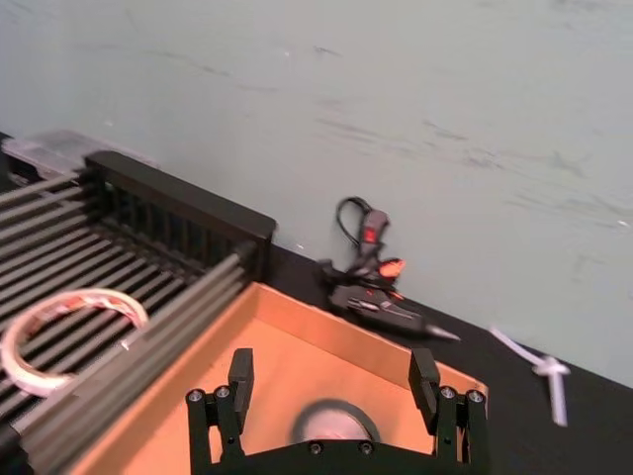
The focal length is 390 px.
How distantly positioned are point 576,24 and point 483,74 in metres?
0.062

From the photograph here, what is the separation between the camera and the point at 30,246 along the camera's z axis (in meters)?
0.359

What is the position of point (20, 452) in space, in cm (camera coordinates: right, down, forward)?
(-13.5, 9.5, 17.5)

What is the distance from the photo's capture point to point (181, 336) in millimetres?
264

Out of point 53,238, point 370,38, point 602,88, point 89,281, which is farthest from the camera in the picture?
point 53,238

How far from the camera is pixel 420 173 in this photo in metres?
0.348

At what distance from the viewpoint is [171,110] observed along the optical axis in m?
0.436

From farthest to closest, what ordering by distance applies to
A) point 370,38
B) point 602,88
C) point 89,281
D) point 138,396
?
point 89,281 > point 370,38 > point 602,88 > point 138,396

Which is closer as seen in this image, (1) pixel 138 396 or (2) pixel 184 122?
(1) pixel 138 396

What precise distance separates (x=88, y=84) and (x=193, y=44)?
180mm

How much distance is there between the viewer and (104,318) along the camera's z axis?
0.313 meters

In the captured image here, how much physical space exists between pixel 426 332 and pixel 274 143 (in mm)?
238

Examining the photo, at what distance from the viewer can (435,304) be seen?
40.8cm

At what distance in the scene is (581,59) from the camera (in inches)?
10.54

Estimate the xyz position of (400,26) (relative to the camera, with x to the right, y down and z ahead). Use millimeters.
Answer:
(64, -171, 304)

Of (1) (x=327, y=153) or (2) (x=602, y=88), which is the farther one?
(1) (x=327, y=153)

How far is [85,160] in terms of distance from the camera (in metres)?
0.379

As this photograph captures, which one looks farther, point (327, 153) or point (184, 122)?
point (184, 122)

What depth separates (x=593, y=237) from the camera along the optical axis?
31.5 cm

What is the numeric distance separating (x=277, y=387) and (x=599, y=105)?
315 mm

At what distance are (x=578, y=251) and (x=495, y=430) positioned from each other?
0.163 meters

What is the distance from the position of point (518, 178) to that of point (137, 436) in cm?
33.3

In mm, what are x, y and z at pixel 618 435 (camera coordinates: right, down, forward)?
(246, 158, 318)
